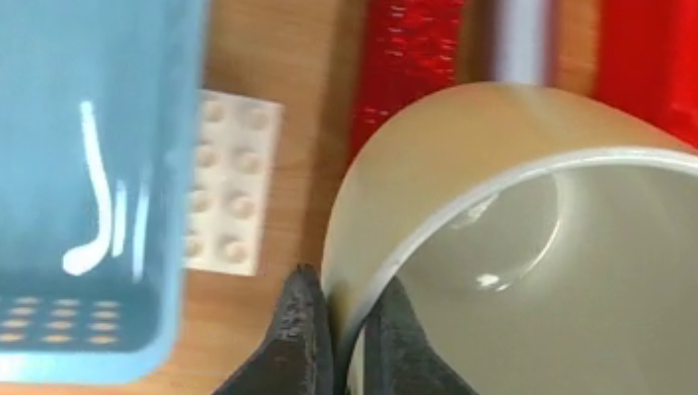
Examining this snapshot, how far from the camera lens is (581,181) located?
19.2cm

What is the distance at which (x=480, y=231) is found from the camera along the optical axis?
19.9cm

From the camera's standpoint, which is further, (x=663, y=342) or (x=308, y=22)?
(x=308, y=22)

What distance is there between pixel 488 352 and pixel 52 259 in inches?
8.63

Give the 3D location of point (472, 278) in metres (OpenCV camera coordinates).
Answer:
(0.029, 0.019, 0.202)

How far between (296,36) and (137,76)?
69mm

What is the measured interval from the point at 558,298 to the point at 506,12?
0.195 metres

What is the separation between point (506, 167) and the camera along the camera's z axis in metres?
0.114

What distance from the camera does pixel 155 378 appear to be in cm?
36.3

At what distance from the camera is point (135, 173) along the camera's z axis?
0.353 metres

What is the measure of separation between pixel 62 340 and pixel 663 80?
0.242 metres

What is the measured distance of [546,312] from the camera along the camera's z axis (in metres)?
0.192

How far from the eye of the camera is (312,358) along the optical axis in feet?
0.335

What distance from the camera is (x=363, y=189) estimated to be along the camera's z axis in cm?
14.7

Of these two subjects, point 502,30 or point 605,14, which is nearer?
point 502,30

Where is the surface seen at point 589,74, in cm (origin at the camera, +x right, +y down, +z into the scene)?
(11.3, -5.8, 40.0)

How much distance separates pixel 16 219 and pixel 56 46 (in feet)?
0.232

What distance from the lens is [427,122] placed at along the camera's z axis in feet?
0.514

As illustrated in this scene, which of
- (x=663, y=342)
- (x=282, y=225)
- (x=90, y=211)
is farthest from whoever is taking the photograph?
(x=282, y=225)

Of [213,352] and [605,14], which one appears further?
[605,14]

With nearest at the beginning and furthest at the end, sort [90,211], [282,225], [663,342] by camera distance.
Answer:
[663,342] < [90,211] < [282,225]

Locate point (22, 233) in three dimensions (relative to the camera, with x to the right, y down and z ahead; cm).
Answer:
(-13.1, 1.4, 34.5)

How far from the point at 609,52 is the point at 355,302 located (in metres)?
0.305
